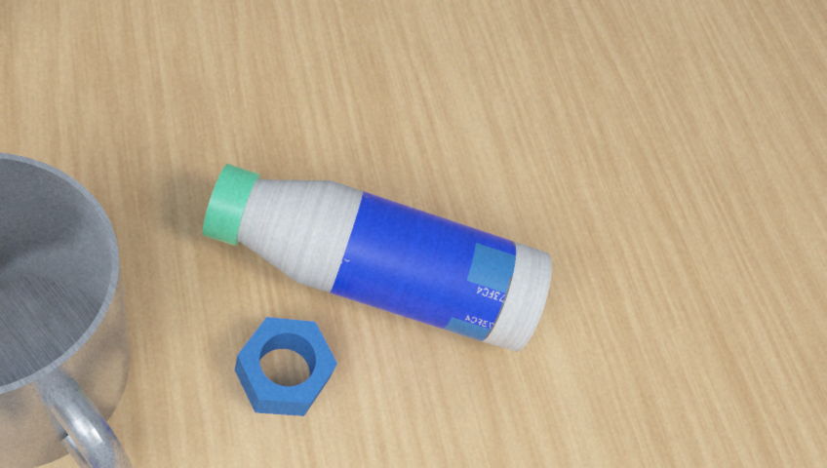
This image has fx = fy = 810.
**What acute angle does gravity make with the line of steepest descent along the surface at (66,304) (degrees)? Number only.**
90

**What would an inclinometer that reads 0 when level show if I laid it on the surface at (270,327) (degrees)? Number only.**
0

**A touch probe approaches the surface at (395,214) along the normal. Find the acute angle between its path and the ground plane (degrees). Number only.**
70

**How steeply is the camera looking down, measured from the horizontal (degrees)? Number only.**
58

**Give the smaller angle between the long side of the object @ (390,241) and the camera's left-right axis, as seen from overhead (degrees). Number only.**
13

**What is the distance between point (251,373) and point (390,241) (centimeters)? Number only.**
7.0

